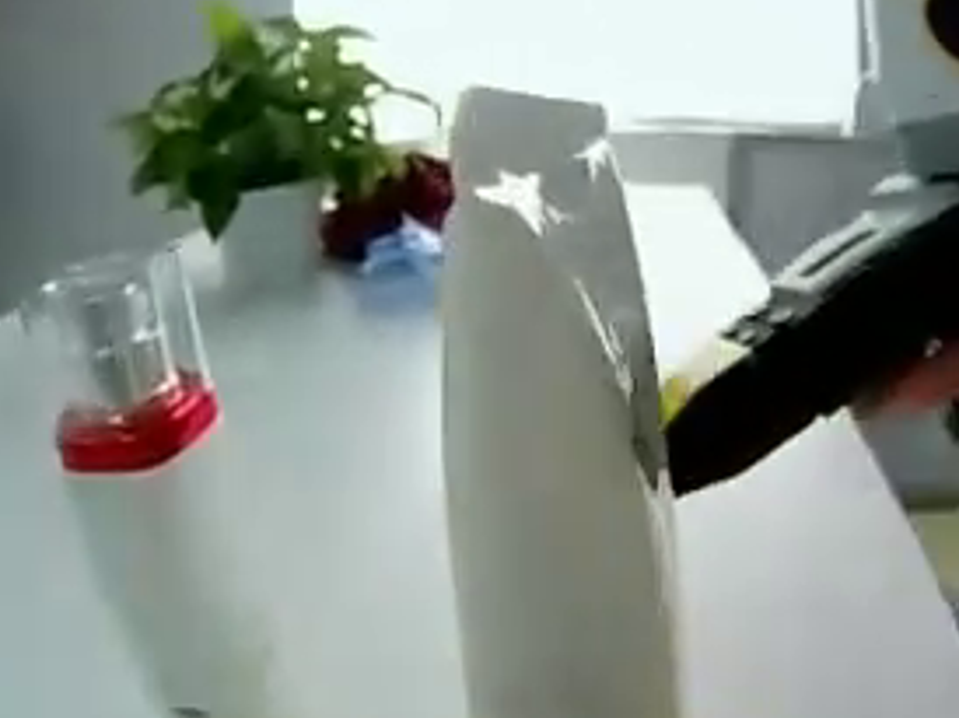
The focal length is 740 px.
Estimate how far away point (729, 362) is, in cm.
17.2
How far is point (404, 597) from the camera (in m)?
0.303
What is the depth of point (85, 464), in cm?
14.7
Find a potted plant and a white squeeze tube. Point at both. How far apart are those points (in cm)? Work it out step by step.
Potted plant: pixel (246, 138), depth ~ 71.5 cm
White squeeze tube: pixel (554, 495), depth ~ 7.5 cm
Difference across the image ~ 50.0 cm
Depth difference = 71.5 - 7.5 = 64.0 cm
Straight-line distance = sqrt(difference across the image**2 + depth difference**2) = sqrt(50.0**2 + 64.0**2) = 81.2 cm
